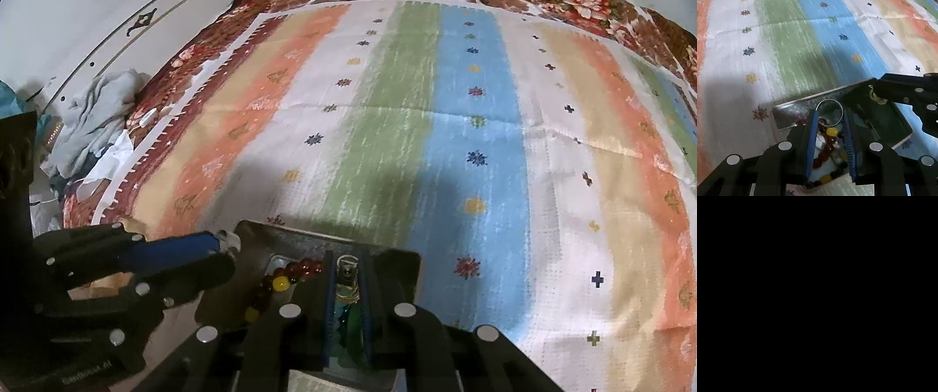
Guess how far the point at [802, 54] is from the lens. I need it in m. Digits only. 0.293
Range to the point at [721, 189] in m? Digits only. 0.055
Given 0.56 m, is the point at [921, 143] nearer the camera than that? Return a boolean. true
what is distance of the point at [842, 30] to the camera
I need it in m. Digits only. 0.345
